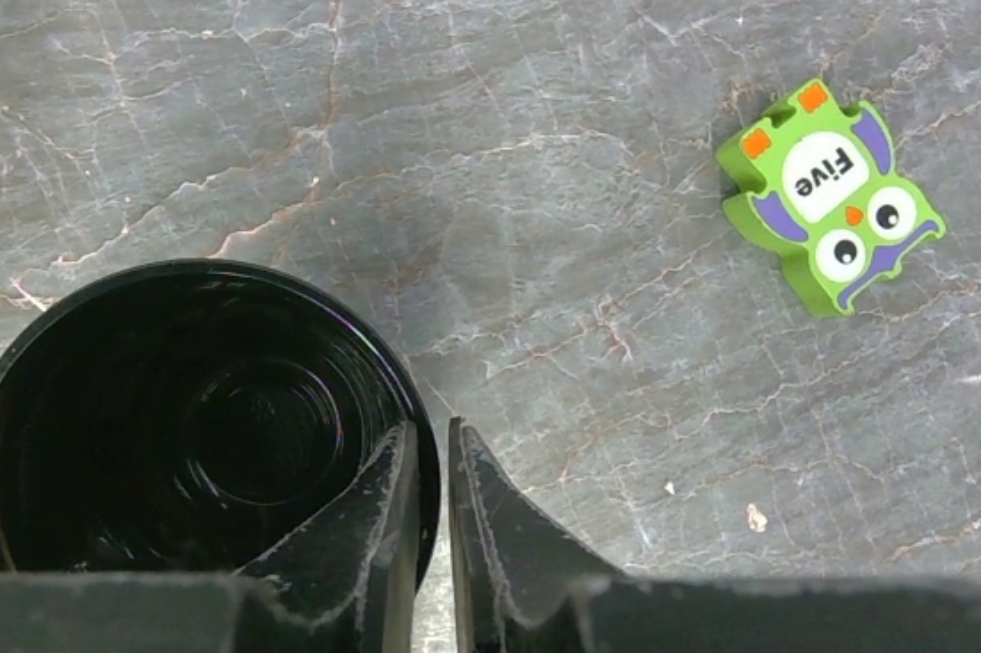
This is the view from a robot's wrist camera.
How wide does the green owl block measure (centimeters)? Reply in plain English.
6.9 centimeters

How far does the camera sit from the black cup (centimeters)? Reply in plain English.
It's 21.1 centimeters away.

